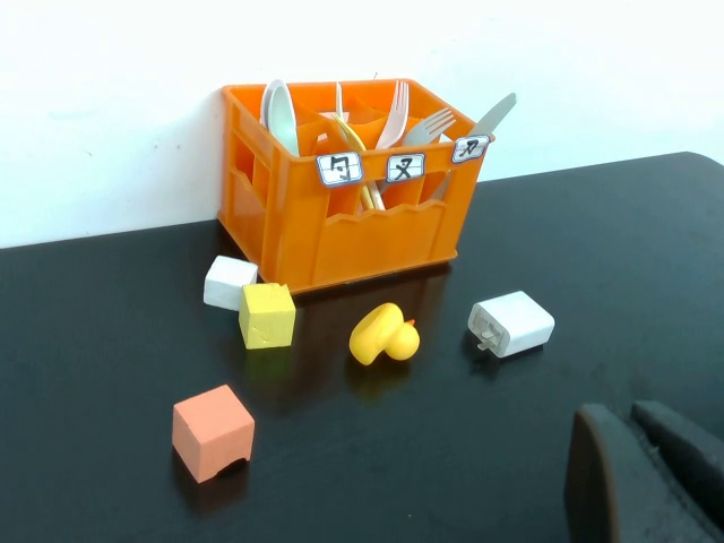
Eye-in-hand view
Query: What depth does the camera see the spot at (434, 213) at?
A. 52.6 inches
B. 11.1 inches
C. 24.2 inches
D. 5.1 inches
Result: C. 24.2 inches
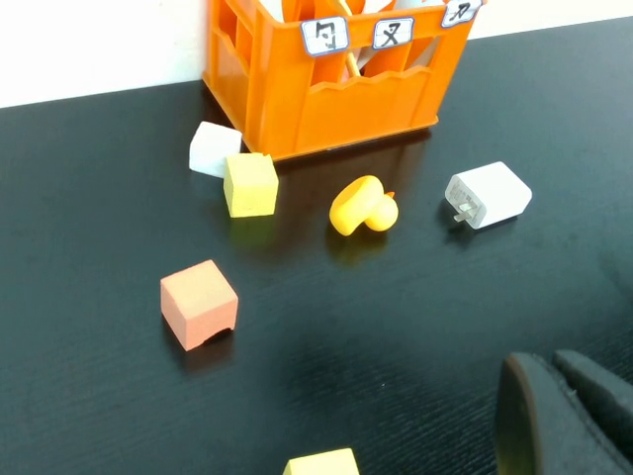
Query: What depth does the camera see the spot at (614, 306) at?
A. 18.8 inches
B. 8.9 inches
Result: A. 18.8 inches
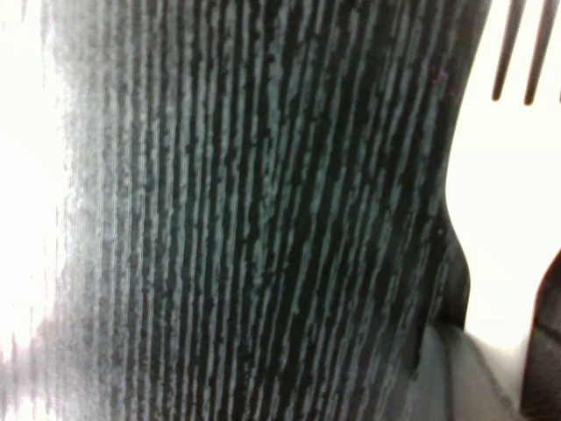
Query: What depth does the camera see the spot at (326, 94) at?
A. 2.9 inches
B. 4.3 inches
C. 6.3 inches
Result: B. 4.3 inches
